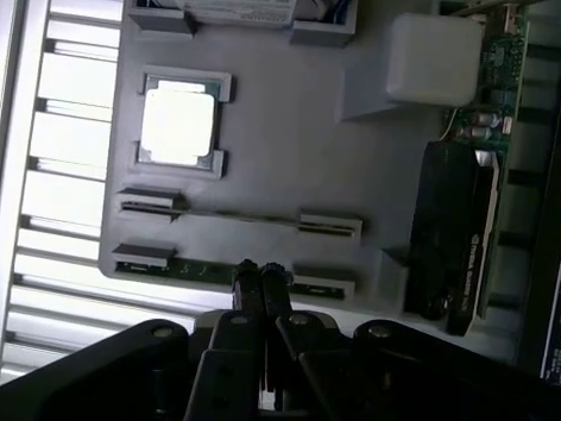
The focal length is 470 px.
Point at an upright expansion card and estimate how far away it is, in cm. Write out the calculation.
Location: (462, 219)
Edge pixels: (440, 319), (490, 12)
Apparent size = √((490 - 440)² + (319 - 12)²) = 311 px
Actual size ≈ 15.0 cm
Distance = focal length · actual size / apparent size = 470 · 15.0 / 311 = 22.7 cm
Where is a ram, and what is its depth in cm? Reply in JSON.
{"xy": [187, 269], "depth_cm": 28.4}
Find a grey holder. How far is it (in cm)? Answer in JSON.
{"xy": [320, 136], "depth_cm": 28.9}
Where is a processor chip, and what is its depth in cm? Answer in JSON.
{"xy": [182, 124], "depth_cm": 28.1}
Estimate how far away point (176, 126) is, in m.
0.28
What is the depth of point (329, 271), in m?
0.29
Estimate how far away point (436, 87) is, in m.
0.15
